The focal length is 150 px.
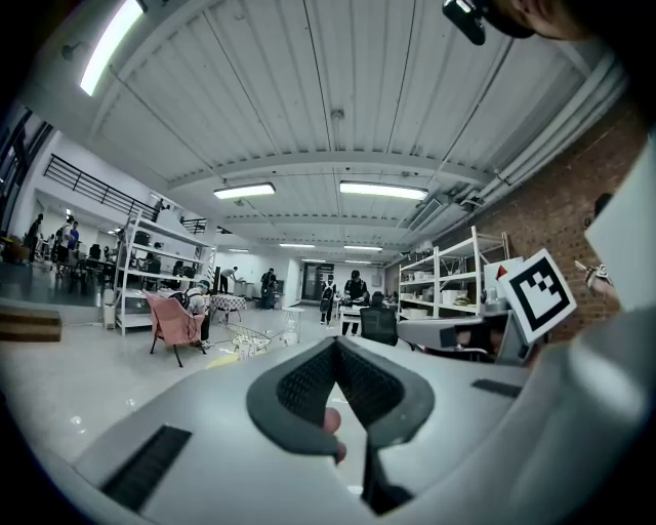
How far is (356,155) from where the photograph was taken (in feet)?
5.764

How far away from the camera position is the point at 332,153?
1796mm

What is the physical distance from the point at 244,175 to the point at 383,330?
326.9cm

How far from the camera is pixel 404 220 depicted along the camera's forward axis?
139.24 inches

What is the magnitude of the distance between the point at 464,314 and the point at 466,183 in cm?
217.8

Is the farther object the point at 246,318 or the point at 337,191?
the point at 246,318

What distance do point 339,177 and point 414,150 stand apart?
1.197m

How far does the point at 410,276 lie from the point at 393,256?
1435 mm

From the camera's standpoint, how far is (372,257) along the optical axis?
514.8cm

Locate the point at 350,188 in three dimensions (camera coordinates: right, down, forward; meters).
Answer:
(0.261, -1.008, 2.004)

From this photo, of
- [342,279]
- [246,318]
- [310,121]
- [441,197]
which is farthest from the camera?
[342,279]

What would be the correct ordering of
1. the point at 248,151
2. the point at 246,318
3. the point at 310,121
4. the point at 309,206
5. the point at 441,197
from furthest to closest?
the point at 246,318 → the point at 309,206 → the point at 441,197 → the point at 248,151 → the point at 310,121

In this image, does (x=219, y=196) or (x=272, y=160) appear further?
(x=219, y=196)

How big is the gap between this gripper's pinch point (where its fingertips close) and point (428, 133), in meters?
2.225

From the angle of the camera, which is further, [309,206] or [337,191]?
[309,206]

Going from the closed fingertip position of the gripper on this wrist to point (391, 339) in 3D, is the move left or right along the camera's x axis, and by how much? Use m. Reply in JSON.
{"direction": "right", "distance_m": 0.742}

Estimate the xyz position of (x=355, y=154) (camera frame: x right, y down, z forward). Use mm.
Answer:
(311, -1387, 1761)

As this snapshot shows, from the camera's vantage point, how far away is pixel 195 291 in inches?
71.75

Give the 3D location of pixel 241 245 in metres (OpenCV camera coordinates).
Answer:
(-3.379, -0.600, 5.361)

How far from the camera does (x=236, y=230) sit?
4.646 meters

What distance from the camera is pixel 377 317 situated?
188.9 cm

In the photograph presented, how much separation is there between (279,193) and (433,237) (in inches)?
152.59

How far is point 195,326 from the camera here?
1.567 metres

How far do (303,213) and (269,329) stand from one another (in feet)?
9.848

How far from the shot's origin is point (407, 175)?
2065mm

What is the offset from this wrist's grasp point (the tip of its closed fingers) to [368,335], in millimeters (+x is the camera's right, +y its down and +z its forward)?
(442, 842, 1623)

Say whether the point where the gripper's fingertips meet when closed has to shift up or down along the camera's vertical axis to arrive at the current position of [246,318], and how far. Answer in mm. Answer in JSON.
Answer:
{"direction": "down", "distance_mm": 1616}
